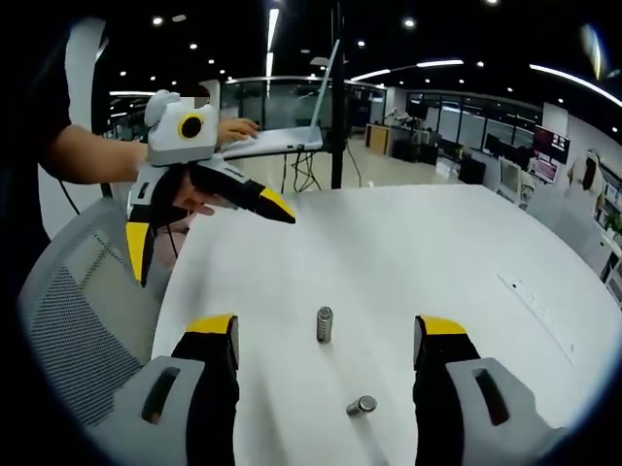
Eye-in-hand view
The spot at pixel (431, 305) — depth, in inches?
9.7 in

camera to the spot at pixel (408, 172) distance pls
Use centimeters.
349.2 cm

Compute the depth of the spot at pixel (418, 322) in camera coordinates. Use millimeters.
91 mm

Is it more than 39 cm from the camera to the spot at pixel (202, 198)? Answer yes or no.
No

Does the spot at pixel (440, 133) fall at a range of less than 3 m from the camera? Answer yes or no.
No

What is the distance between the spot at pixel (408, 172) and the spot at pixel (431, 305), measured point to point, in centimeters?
376.5 cm

